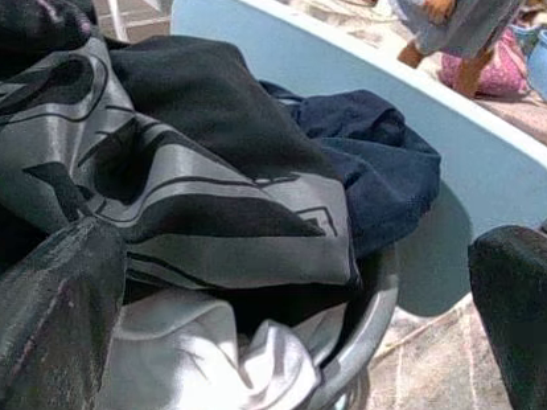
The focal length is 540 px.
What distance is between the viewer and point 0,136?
22.1 centimetres

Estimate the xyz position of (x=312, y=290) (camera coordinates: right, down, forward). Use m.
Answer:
(0.021, 0.047, 0.290)

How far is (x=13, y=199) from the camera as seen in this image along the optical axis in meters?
0.218

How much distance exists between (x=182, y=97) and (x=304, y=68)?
0.189m

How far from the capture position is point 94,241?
8.9 cm

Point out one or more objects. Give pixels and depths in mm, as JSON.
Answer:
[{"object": "grey basin", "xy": [358, 356], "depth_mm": 303}, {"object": "black-and-grey printed garment", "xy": [155, 183], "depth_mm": 227}]

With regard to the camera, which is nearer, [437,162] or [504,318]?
[504,318]

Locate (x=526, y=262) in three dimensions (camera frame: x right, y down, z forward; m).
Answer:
(0.040, 0.009, 0.085)

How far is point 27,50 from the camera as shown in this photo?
259 millimetres

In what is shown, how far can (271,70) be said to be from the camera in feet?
1.582

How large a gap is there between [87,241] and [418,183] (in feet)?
0.970

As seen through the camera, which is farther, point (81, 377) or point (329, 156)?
point (329, 156)

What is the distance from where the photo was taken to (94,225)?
0.313 feet

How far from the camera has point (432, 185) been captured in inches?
14.35

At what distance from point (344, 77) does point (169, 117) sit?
0.665ft

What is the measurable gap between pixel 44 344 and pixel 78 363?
0.014 m

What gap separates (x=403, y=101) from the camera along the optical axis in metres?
0.428

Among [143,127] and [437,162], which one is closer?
[143,127]
